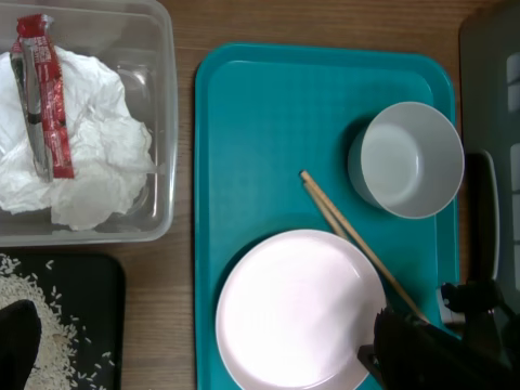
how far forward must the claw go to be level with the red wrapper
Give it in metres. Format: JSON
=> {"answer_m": 0.210}
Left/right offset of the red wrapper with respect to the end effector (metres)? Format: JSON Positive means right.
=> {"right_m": -0.127}
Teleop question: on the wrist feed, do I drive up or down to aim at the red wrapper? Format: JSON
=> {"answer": "up"}
